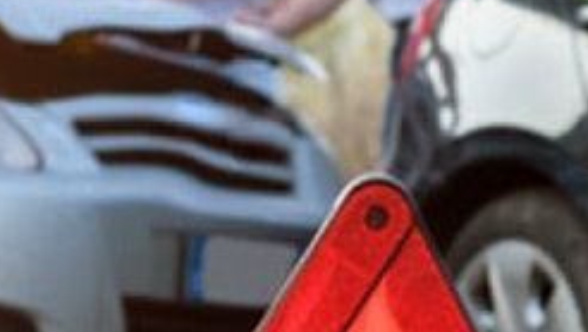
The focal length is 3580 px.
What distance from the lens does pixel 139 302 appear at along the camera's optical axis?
23.4 feet

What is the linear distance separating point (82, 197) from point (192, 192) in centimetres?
35

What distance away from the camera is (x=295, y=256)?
7.61m

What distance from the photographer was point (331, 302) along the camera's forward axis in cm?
346

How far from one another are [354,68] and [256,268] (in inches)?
1218

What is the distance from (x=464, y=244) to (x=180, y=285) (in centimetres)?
60

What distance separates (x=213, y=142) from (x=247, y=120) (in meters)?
0.19

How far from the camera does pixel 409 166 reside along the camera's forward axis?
289 inches

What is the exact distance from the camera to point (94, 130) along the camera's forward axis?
7.24m

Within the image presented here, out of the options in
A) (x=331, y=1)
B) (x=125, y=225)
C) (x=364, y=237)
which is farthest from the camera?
(x=331, y=1)

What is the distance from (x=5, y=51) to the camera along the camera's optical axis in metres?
7.20

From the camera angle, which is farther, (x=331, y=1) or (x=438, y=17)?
(x=331, y=1)

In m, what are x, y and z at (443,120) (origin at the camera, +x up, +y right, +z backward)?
(0.09, 0.30, -7.17)

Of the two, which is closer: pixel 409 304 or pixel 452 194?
pixel 409 304

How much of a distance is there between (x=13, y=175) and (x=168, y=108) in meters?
0.55

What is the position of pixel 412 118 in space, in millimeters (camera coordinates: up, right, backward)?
(98, 243, -7348)

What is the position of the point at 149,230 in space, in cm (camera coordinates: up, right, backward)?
(-13, -29, -715)

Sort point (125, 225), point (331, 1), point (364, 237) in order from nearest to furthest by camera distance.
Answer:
1. point (364, 237)
2. point (125, 225)
3. point (331, 1)

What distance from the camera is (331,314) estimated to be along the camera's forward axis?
136 inches

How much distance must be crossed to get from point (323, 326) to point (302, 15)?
579 centimetres

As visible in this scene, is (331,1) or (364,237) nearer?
(364,237)

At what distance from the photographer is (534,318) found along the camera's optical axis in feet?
22.2

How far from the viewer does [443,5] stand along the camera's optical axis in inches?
286
